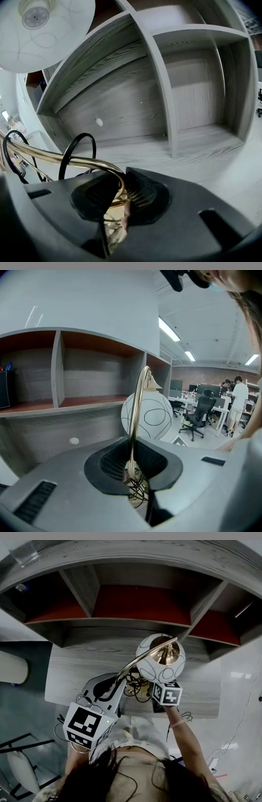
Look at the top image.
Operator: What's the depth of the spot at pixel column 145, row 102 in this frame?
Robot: 25.0 centimetres
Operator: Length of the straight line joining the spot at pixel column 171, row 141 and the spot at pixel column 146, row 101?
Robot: 14.9 centimetres
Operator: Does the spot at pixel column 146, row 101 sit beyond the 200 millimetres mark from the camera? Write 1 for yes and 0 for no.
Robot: 1
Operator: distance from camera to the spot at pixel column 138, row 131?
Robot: 31.4 centimetres
